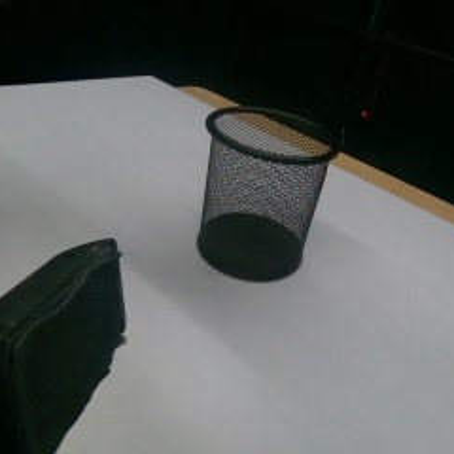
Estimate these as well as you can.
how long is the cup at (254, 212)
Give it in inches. 5 inches.
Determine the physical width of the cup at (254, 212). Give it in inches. 3 inches.
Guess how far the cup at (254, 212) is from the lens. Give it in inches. 10 inches.
